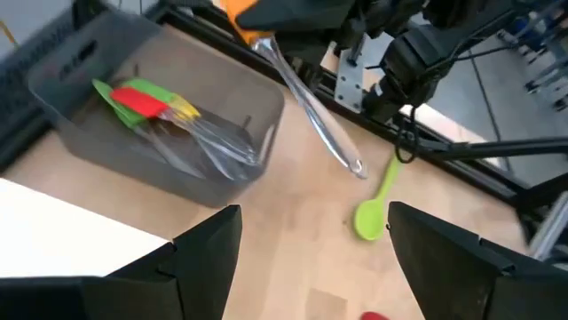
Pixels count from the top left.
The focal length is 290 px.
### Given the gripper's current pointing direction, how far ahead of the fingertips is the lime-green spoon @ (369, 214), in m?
Moving straight along its axis, the tool tip reaches the level of the lime-green spoon @ (369, 214) after 0.236 m.

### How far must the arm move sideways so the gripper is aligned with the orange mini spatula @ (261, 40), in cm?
For the fingers to line up with the orange mini spatula @ (261, 40), the hand should shift 2.8 cm left.

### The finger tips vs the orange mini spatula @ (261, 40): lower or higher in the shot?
The finger tips are lower in the shot.

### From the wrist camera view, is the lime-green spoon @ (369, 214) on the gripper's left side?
nope

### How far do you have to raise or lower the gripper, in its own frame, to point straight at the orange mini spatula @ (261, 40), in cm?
The TCP, moving up or down in the gripper's own frame to center on the orange mini spatula @ (261, 40), needs to go 6.7 cm up.

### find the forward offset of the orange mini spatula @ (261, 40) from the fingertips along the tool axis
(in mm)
The axial distance from the jaws to the orange mini spatula @ (261, 40) is 116 mm.

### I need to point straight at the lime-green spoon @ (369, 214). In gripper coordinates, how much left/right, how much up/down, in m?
To line the gripper up with the lime-green spoon @ (369, 214) in its own frame, it should move 0.099 m right and 0.138 m down.

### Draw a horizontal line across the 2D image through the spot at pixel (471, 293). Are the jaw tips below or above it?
In the 2D image, the jaw tips are above the spot at pixel (471, 293).

